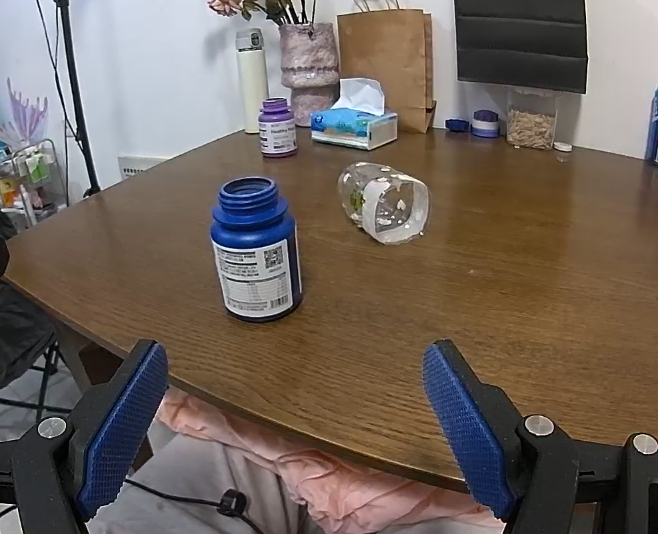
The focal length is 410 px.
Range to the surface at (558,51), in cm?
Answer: 56.1 centimeters
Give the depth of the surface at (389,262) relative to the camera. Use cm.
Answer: 37.6 centimeters
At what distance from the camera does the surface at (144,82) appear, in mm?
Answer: 1182 millimeters
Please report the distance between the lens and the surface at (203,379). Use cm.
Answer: 25.7 centimeters
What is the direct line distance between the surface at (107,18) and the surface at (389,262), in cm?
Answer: 141.1 centimeters
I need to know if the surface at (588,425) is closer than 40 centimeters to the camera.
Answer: yes
